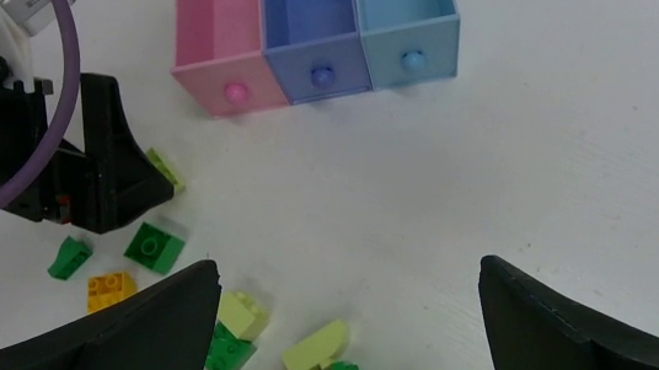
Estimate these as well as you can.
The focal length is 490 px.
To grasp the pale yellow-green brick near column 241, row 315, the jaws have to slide left.
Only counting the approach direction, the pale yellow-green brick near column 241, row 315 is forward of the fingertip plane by 8.2 cm.
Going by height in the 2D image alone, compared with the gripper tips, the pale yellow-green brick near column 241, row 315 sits lower.
